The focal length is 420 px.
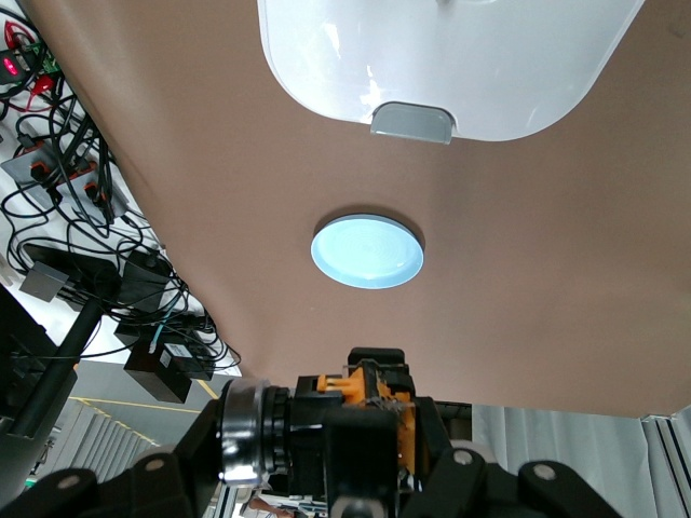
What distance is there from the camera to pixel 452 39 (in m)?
0.272

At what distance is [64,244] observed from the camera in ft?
2.650

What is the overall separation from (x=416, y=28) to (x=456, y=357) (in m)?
0.811

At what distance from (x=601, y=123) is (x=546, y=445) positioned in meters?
1.493

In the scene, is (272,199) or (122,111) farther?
(272,199)

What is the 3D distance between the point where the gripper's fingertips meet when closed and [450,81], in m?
0.242

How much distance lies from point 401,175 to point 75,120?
45.3 centimetres

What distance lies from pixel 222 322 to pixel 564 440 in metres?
1.348

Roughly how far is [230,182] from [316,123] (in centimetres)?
17.5

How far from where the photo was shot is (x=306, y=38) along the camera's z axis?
0.284 meters

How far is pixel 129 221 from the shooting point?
72.7 cm

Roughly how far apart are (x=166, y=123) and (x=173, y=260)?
0.323m

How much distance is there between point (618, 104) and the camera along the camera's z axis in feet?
1.461

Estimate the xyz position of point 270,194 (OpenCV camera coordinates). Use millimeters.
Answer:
(-115, -98, 622)

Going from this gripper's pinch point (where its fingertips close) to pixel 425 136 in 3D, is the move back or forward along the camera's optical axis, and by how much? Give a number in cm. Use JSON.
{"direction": "forward", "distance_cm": 16.5}

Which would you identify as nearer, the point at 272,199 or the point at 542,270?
the point at 272,199

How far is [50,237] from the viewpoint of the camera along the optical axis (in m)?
0.796

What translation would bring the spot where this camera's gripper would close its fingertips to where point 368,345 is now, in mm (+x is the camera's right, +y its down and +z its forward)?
(58, 137, 803)

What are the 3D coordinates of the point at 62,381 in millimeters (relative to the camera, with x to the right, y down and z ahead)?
(-594, 251, 860)

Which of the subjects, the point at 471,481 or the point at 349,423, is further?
the point at 349,423

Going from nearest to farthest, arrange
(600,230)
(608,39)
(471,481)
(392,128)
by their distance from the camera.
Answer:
(471,481)
(608,39)
(392,128)
(600,230)

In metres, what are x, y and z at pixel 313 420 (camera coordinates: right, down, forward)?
(-0.011, 0.052, 0.136)

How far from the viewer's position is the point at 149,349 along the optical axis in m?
1.011

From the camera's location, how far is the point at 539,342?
858 millimetres

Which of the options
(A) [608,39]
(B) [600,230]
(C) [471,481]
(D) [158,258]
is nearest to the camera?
(C) [471,481]

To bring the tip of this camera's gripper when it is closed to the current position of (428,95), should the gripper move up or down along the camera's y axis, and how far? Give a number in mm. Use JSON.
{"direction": "up", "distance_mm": 180}

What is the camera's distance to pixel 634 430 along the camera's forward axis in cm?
136.0
